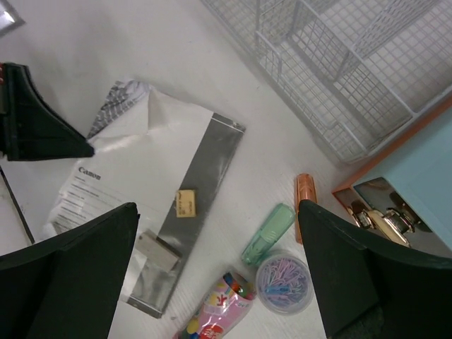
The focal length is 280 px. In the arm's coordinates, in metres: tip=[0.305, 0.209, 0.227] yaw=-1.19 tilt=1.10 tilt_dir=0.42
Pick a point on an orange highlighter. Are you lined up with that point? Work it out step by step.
Orange highlighter: pixel (305, 186)
Going straight down, the gripper lands at: (237, 223)
Gap right in the picture: about 0.083 m
Gap up in the picture: about 0.041 m
Picture right, in the arm's axes = (cos(yaw), sin(yaw)) = (cos(-1.19), sin(-1.19)) = (0.372, -0.928)
Picture up, in the arm's axes = (-sin(yaw), cos(yaw)) = (0.928, 0.372)
Move = gap right * picture right + gap up * picture up = 0.083 * (0.372, -0.928) + 0.041 * (0.928, 0.372) = (0.069, -0.062) m
New position = tip + move = (0.305, 0.209) + (0.069, -0.062) = (0.374, 0.147) m
Distance to move = sqrt(0.069^2 + (-0.062)^2) = 0.093 m
Lined up (within 0.02 m)? 0.093 >= 0.02, so no
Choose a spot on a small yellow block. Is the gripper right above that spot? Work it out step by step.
Small yellow block: pixel (186, 207)
Going straight down, the gripper lands at: (237, 223)
Gap right in the picture: about -0.063 m
Gap up in the picture: about 0.020 m
Picture right, in the arm's axes = (cos(yaw), sin(yaw)) = (cos(-1.19), sin(-1.19)) = (0.372, -0.928)
Picture up, in the arm's axes = (-sin(yaw), cos(yaw)) = (0.928, 0.372)
Move = gap right * picture right + gap up * picture up = -0.063 * (0.372, -0.928) + 0.020 * (0.928, 0.372) = (-0.005, 0.066) m
New position = tip + move = (0.305, 0.209) + (-0.005, 0.066) = (0.300, 0.275) m
Distance to move = sqrt((-0.005)^2 + 0.066^2) = 0.066 m
Lined up (within 0.02 m)? 0.066 >= 0.02, so no
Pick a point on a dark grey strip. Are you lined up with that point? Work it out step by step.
Dark grey strip: pixel (156, 285)
Going straight down, the gripper lands at: (237, 223)
Gap right in the picture: about -0.103 m
Gap up in the picture: about -0.074 m
Picture right, in the arm's axes = (cos(yaw), sin(yaw)) = (cos(-1.19), sin(-1.19)) = (0.372, -0.928)
Picture up, in the arm's axes = (-sin(yaw), cos(yaw)) = (0.928, 0.372)
Move = gap right * picture right + gap up * picture up = -0.103 * (0.372, -0.928) + (-0.074) * (0.928, 0.372) = (-0.107, 0.068) m
New position = tip + move = (0.305, 0.209) + (-0.107, 0.068) = (0.198, 0.277) m
Distance to move = sqrt((-0.107)^2 + 0.068^2) = 0.127 m
Lined up (within 0.02 m)? 0.127 >= 0.02, so no
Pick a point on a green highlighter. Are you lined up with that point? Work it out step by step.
Green highlighter: pixel (281, 217)
Going straight down, the gripper lands at: (237, 223)
Gap right in the picture: about 0.053 m
Gap up in the picture: about 0.006 m
Picture right, in the arm's axes = (cos(yaw), sin(yaw)) = (cos(-1.19), sin(-1.19)) = (0.372, -0.928)
Picture up, in the arm's axes = (-sin(yaw), cos(yaw)) = (0.928, 0.372)
Move = gap right * picture right + gap up * picture up = 0.053 * (0.372, -0.928) + 0.006 * (0.928, 0.372) = (0.025, -0.047) m
New position = tip + move = (0.305, 0.209) + (0.025, -0.047) = (0.330, 0.162) m
Distance to move = sqrt(0.025^2 + (-0.047)^2) = 0.053 m
Lined up (within 0.02 m)? 0.053 >= 0.02, so no
